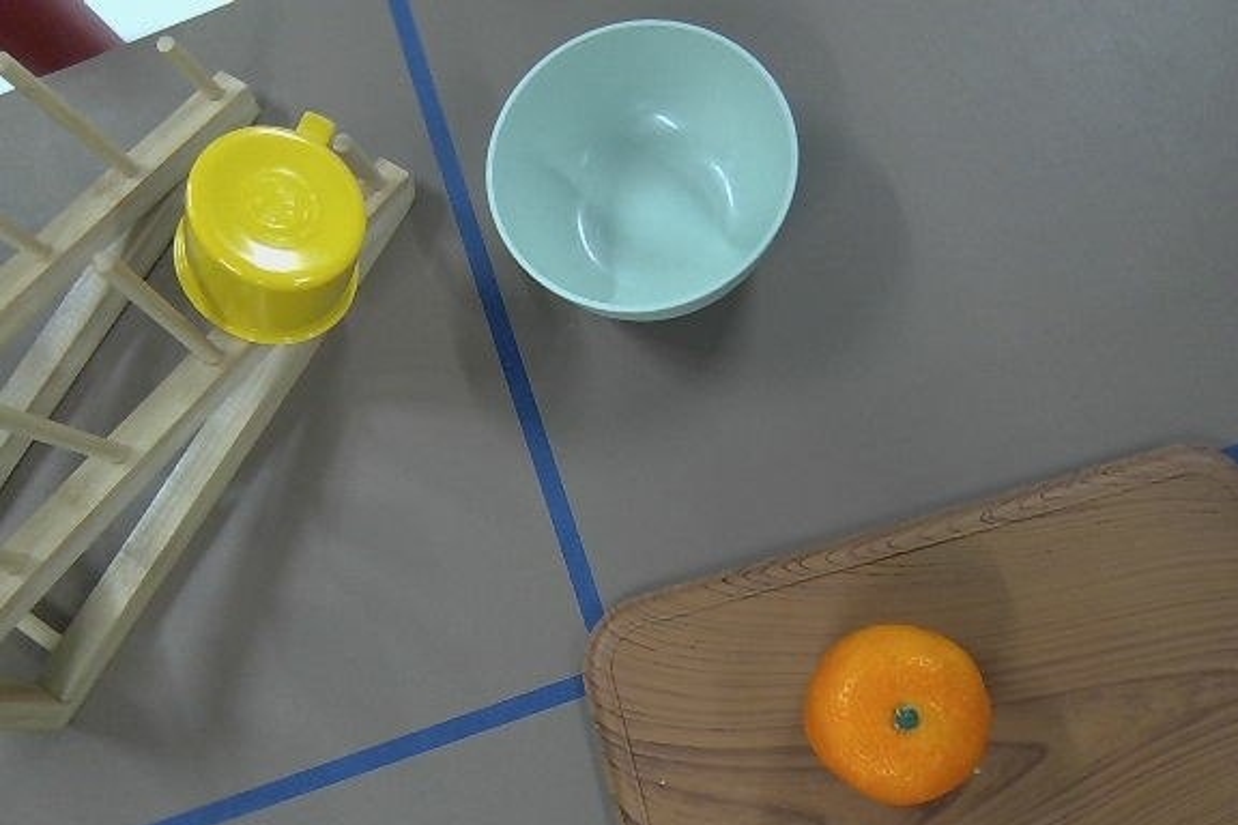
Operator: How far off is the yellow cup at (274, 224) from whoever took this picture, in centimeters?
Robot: 38.4 centimeters
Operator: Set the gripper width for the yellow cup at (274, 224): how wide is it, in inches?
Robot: 2.7 inches
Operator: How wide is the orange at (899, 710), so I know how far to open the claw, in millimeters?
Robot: 67 millimeters
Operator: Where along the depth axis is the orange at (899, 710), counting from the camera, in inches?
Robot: 14.6 inches
